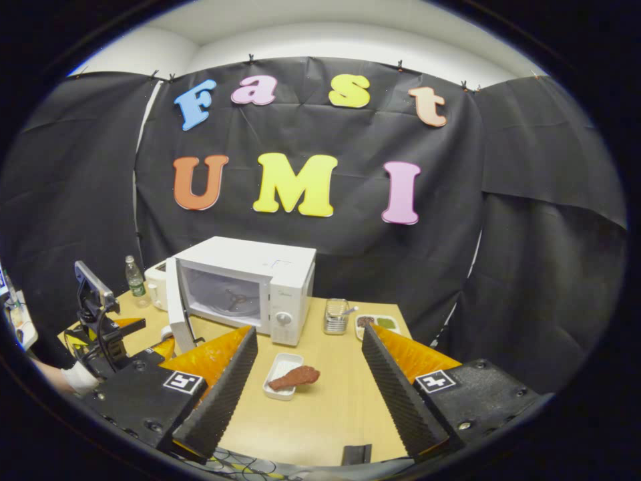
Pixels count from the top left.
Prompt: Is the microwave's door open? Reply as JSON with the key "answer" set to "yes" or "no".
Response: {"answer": "yes"}

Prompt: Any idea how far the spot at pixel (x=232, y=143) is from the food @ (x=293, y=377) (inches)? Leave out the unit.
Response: 41.9

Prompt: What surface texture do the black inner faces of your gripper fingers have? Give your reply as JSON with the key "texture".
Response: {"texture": "ridged"}

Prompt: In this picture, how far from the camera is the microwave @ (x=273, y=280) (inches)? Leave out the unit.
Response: 19.5

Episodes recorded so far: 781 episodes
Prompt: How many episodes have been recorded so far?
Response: 781 episodes

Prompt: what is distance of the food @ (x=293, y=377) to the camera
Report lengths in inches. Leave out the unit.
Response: 14.6

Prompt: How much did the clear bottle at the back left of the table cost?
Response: Can't tell from the photo.

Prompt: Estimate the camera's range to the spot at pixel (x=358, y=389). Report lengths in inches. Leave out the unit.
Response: 15.8

